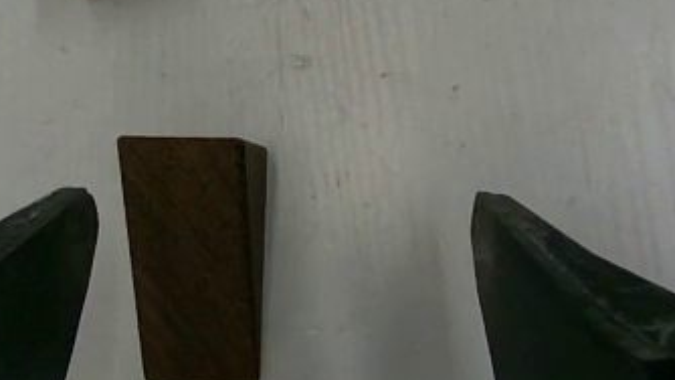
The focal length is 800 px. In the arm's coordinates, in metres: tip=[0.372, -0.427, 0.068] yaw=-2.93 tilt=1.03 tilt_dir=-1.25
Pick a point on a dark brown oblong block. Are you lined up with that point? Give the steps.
Dark brown oblong block: pixel (195, 191)
Spot straight below the gripper: (322, 216)
Error right in the image ≈ -0.025 m
Error up in the image ≈ 0.005 m
Image right, in the arm's axes = (cos(yaw), sin(yaw)) = (cos(-2.93), sin(-2.93)) = (-0.978, -0.210)
Image up, in the arm's axes = (-sin(yaw), cos(yaw)) = (0.210, -0.978)
Move = error right × image right + error up × image up = -0.025 × (-0.978, -0.210) + 0.005 × (0.210, -0.978) = (0.025, 0.000) m
New position = tip + move = (0.372, -0.427) + (0.025, 0.000) = (0.397, -0.427) m
Length of the move = √(0.025² + 0.000²) = 0.025 m
Lined up (within 0.02 m)? 0.025 ≥ 0.02, so no
